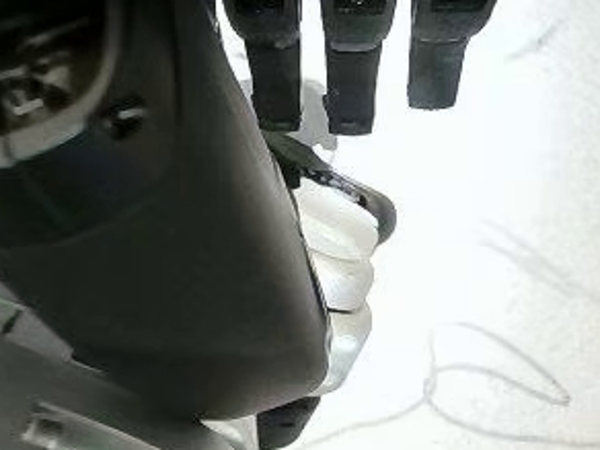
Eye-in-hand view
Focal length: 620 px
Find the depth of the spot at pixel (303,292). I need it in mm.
The camera is 92 mm from the spot at pixel (303,292).
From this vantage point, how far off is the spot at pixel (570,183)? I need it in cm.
Approximately 61.1 cm.
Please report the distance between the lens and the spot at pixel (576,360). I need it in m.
I'd say 0.610 m.
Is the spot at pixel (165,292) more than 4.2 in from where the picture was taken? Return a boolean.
False
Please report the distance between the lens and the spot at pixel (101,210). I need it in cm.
5.8 cm, roughly.
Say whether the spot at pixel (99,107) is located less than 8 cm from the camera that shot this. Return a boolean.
True
